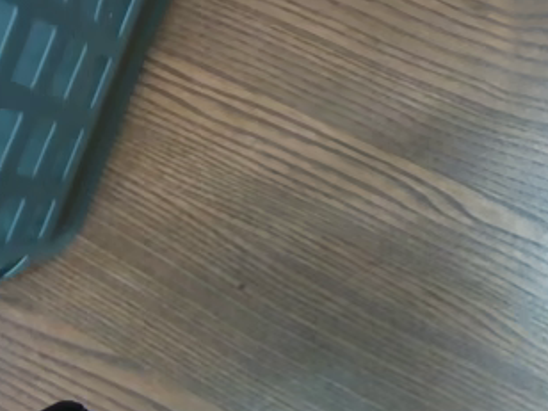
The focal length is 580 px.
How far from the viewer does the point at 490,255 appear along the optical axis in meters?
0.28

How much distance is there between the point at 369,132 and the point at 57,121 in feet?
0.47

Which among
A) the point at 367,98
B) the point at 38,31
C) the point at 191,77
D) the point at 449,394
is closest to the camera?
the point at 38,31

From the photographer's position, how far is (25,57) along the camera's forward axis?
239 mm

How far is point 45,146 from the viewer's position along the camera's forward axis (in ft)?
0.89

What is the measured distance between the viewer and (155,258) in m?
0.33

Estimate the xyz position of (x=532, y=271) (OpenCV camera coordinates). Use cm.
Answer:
(12.8, 3.2, 26.8)

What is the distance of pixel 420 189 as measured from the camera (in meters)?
0.29

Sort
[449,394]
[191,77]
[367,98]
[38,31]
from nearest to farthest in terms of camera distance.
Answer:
1. [38,31]
2. [449,394]
3. [367,98]
4. [191,77]

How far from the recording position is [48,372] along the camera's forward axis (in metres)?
0.35

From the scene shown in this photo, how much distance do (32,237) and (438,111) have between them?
0.20m

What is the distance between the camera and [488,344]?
27.3 cm

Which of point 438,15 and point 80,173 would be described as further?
point 80,173

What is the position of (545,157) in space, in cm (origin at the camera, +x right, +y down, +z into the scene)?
(13.4, -2.4, 27.0)

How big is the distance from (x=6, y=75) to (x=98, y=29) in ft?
0.18

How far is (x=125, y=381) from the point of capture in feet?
1.10

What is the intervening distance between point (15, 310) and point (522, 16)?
0.32m

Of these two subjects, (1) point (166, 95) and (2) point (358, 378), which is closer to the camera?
(2) point (358, 378)

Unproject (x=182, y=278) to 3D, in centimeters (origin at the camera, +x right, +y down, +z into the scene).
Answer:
(-4.8, 4.0, 32.7)

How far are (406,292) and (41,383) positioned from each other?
0.708 feet

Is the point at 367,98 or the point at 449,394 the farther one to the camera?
the point at 367,98

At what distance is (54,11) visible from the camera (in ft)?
0.80

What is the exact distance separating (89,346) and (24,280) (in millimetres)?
55
